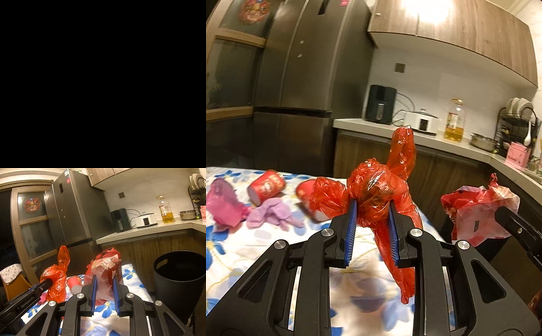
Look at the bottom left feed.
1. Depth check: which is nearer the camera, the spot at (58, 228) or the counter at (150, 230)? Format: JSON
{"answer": "counter at (150, 230)"}
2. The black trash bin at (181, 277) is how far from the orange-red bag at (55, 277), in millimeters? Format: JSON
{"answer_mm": 491}
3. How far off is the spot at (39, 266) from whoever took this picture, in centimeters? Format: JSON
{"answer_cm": 112}
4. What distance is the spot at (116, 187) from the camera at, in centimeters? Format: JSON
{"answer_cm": 122}
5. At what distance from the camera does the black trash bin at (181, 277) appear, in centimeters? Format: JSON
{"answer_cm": 31}
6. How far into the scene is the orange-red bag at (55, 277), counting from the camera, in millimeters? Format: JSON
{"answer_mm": 178}
